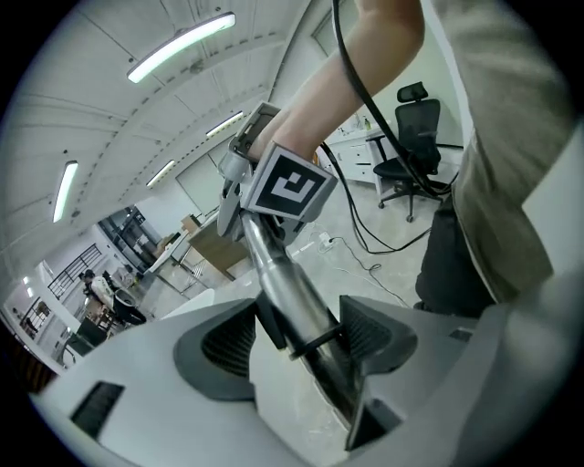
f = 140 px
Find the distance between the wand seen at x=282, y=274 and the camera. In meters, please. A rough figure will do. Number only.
0.12
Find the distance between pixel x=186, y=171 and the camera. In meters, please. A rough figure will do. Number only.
4.32
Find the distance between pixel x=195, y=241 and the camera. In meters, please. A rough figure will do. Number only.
1.26
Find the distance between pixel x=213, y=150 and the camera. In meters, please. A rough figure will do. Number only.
4.39
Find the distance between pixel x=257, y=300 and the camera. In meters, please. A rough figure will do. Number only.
0.11
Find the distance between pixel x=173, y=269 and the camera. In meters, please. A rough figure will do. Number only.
3.48
